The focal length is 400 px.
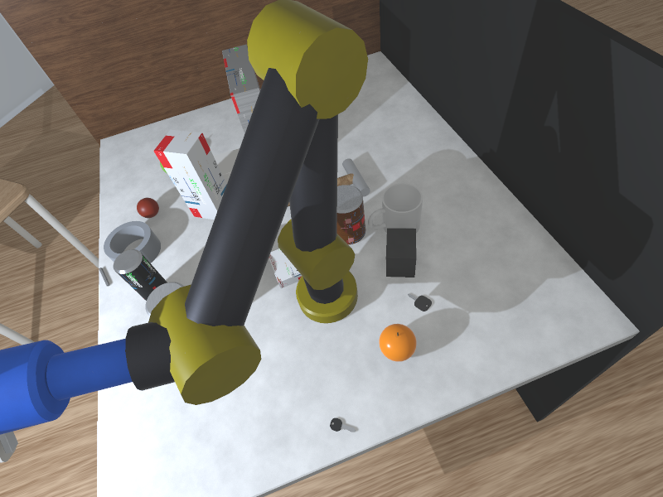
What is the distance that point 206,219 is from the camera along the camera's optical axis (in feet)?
3.059

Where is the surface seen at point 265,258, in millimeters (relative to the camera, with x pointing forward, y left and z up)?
(420, 70, -11)

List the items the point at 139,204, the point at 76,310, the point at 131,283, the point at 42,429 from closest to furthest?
the point at 131,283, the point at 139,204, the point at 42,429, the point at 76,310

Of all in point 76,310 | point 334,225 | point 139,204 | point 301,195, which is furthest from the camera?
point 76,310

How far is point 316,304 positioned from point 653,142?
0.550m

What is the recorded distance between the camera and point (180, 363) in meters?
0.383

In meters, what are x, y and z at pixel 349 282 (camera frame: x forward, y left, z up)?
(0.741, -0.033, -0.064)

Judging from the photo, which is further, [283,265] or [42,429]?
[42,429]

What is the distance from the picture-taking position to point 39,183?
207.6 centimetres

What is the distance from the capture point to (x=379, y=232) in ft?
2.775

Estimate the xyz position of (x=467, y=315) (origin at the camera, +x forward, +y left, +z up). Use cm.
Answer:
(71.2, -24.3, -12.0)

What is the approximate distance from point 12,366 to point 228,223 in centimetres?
23.7

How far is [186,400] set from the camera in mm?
395

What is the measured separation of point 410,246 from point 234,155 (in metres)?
0.511

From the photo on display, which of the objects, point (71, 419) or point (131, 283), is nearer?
point (131, 283)

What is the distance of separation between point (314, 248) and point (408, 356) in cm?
24.0

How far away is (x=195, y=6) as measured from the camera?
39.63 inches

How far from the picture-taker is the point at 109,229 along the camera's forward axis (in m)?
0.953

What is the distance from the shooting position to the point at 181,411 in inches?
26.56

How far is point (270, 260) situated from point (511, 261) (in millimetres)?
474

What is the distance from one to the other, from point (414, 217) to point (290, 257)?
287 mm

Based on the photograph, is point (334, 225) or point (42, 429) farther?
point (42, 429)

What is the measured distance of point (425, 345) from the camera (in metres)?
0.689
